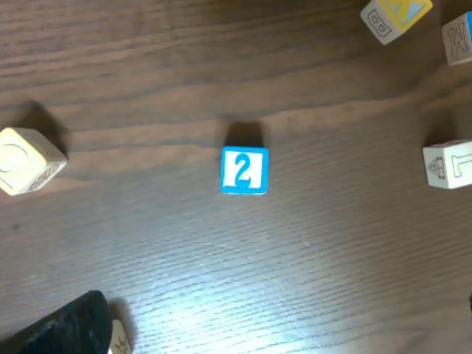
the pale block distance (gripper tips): 20 cm
